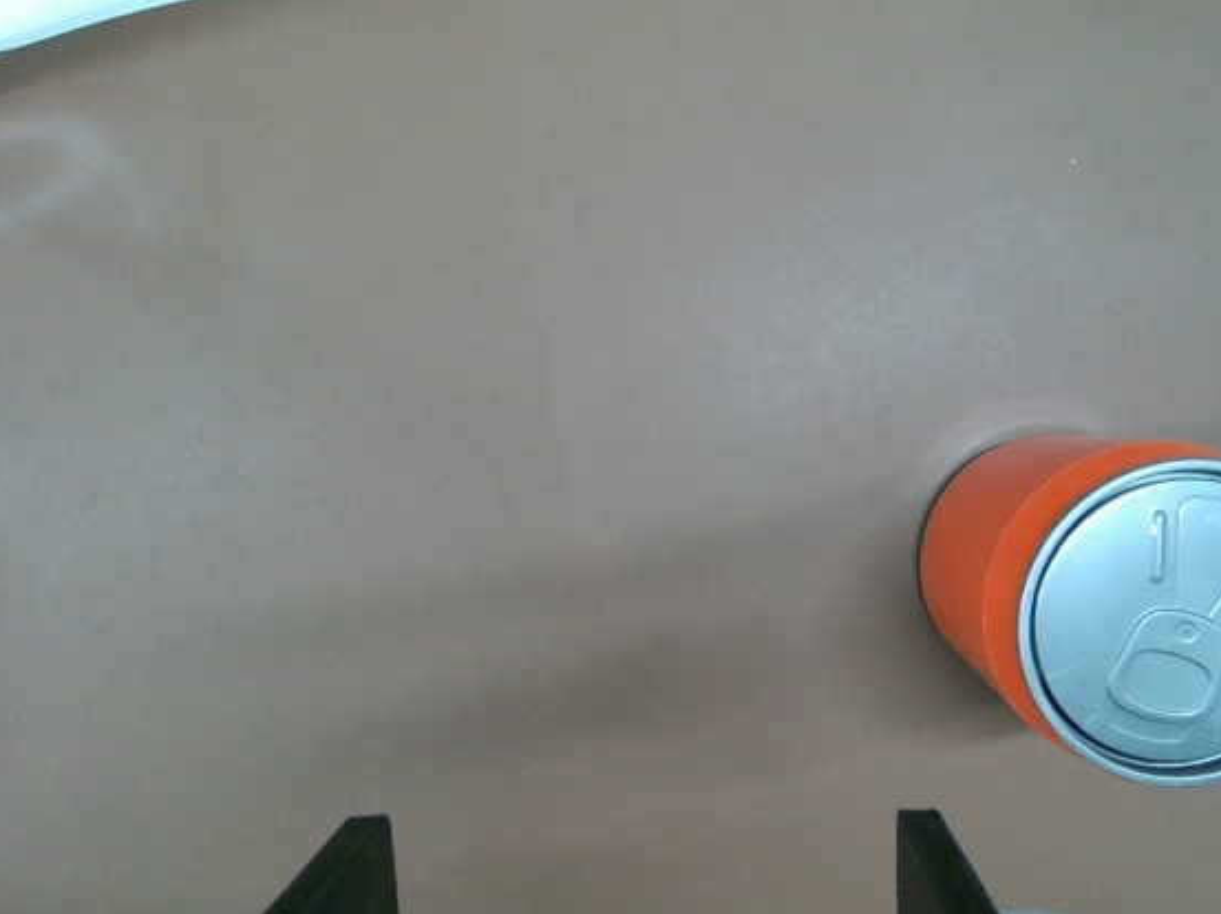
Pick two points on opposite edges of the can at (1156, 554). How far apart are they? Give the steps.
True size ~ 16.5 cm
Endpoints: (1062, 744), (1210, 448)
Apparent size = sqrt((1210 - 1062)**2 + (744 - 448)**2) = 331 px
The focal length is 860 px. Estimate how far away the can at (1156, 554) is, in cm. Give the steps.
Distance = focal length * true size / apparent size = 860 * 16.5 / 331 = 42.9 cm
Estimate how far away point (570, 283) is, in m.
0.618
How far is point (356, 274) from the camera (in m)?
0.625
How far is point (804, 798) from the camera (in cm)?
65.4
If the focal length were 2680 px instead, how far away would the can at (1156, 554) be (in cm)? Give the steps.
Distance = focal length * true size / apparent size = 2680 * 16.5 / 331 = 133.6 cm
